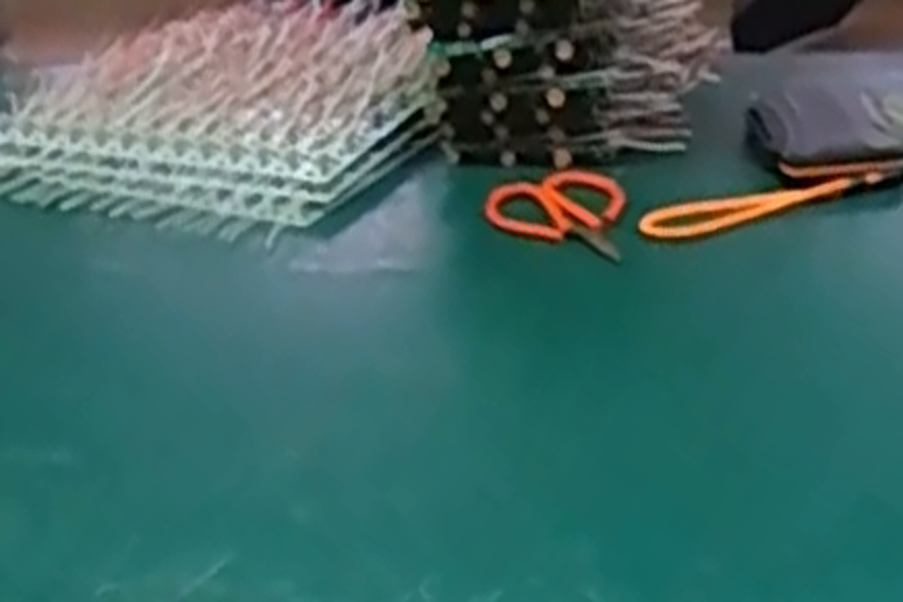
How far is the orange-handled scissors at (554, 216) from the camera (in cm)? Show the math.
Edge pixels: (492, 188), (618, 221)
Actual span across the view: about 7.6 cm
Apparent span = sqrt((618 - 492)^2 + (221 - 188)^2) = 130 px
Focal length: about 1370 px
Distance from the camera = focal length * actual span / apparent span = 1370 * 7.6 / 130 = 80.1 cm
